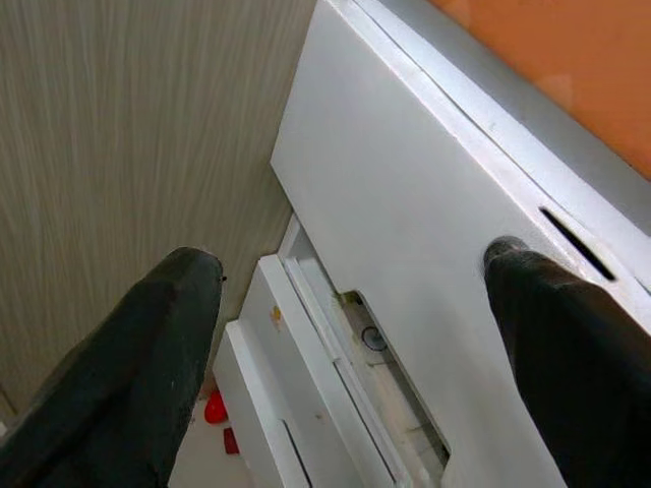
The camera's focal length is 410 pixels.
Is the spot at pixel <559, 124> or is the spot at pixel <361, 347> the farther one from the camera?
The spot at pixel <361, 347>
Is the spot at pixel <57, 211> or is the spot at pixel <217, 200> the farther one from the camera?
The spot at pixel <217, 200>
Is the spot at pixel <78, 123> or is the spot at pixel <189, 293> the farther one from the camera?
The spot at pixel <78, 123>
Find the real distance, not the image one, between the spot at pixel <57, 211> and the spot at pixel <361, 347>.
Approx. 25.5 centimeters
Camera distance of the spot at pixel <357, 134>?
Approx. 23.6 centimeters
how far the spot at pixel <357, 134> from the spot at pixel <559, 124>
Approx. 10.5 centimeters
